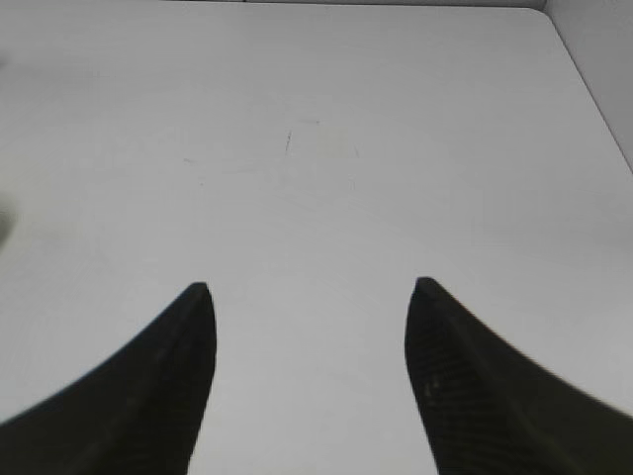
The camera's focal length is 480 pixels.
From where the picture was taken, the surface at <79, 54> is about 54.7 cm away.
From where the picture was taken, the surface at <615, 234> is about 39.8 cm away.
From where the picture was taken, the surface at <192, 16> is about 59.6 cm away.
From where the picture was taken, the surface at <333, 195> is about 42.3 cm away.
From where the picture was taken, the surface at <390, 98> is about 50.4 cm away.
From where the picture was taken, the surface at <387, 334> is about 34.4 cm away.
